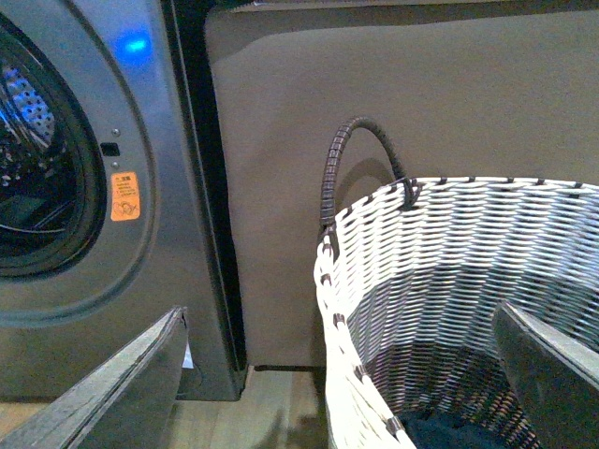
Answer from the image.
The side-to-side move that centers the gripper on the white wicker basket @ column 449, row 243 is 17.5 cm to the right.
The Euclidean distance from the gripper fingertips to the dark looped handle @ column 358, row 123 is 25.8 cm.
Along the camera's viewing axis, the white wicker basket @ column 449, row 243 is 45.9 cm out.
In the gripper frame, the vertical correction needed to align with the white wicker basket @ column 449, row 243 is 17.6 cm down.
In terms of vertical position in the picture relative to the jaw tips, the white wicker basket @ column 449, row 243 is further up.
